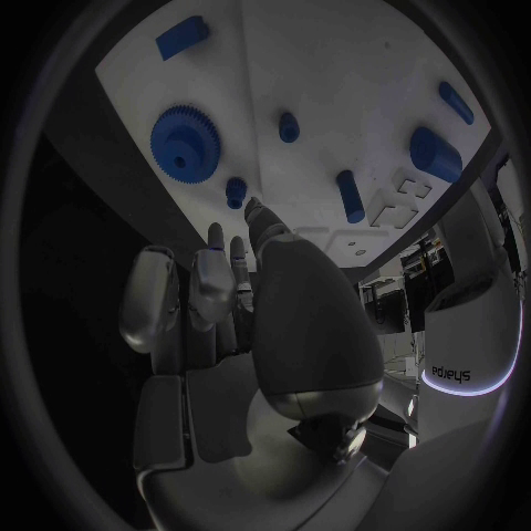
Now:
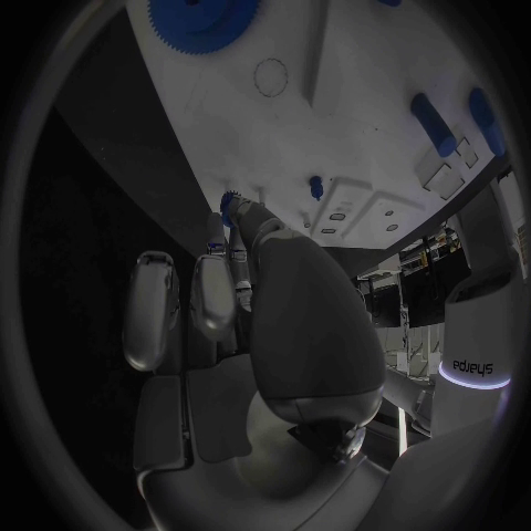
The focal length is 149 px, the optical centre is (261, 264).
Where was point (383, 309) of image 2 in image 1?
[387, 315]
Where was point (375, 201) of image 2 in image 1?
[335, 238]
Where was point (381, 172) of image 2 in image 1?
[333, 219]
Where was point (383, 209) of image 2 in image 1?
[345, 242]
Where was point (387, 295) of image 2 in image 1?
[391, 302]
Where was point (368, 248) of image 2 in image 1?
[348, 267]
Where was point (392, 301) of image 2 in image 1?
[395, 307]
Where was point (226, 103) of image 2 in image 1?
[212, 200]
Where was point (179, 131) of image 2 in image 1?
[186, 213]
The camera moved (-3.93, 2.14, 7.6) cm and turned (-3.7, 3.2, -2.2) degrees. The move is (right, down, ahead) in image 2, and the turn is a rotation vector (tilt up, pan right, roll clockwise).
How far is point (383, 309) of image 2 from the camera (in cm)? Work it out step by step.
In image 1: (387, 315)
Lens distortion: too large to triangulate
Estimated depth ≈ 116.4 cm
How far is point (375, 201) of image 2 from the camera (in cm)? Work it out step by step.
In image 1: (335, 238)
Lens distortion: too large to triangulate
Estimated depth ≈ 15.6 cm
